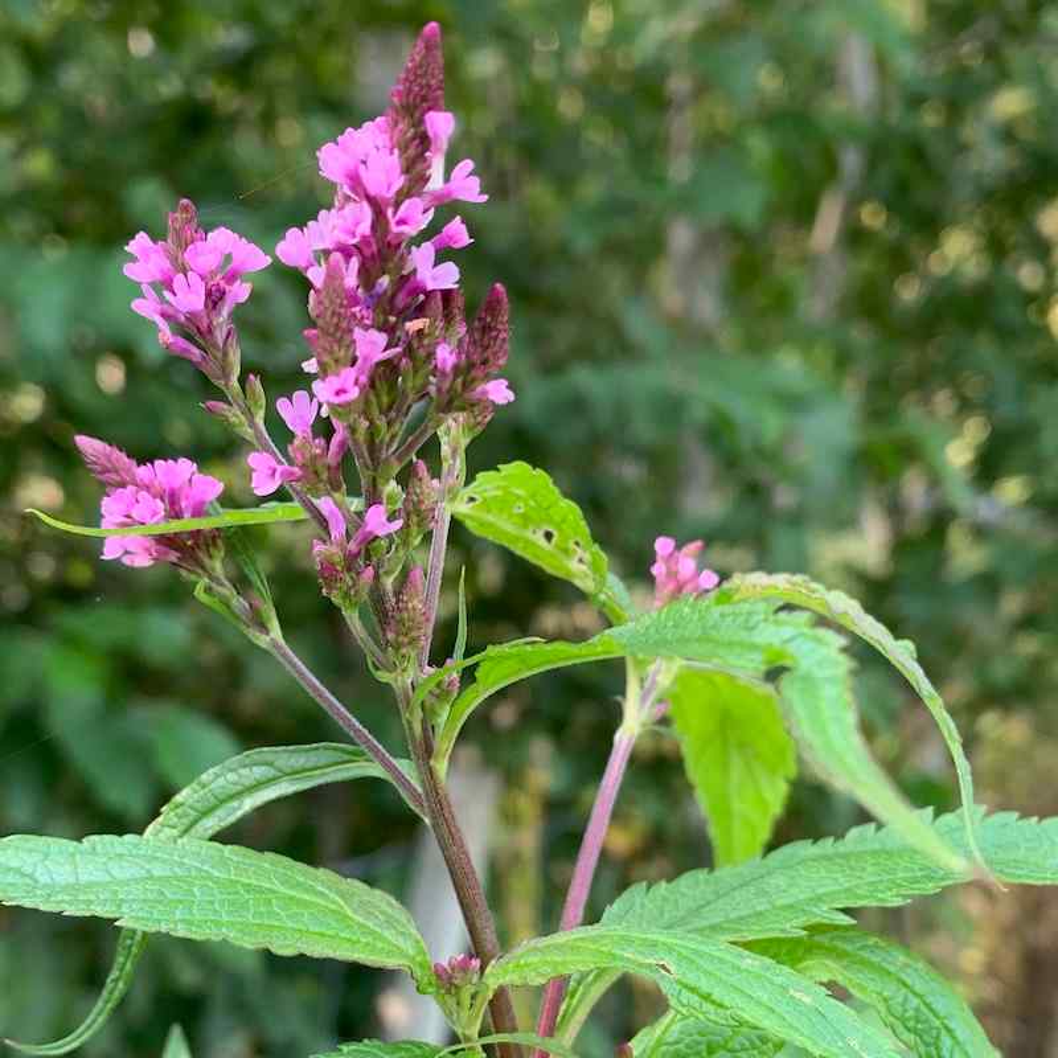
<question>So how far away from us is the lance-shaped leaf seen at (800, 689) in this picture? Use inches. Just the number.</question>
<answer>10</answer>
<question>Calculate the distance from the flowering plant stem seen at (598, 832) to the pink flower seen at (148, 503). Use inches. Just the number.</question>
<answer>4</answer>
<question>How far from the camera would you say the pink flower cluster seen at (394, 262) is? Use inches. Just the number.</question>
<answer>12</answer>
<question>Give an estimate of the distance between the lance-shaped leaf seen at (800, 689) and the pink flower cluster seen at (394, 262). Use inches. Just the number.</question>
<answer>4</answer>
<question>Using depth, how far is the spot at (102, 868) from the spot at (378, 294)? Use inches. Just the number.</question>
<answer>4</answer>
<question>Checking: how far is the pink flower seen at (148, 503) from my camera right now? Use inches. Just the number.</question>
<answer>12</answer>
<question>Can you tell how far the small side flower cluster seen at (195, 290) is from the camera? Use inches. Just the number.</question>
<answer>12</answer>
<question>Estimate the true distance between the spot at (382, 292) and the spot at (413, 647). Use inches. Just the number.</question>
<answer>2</answer>
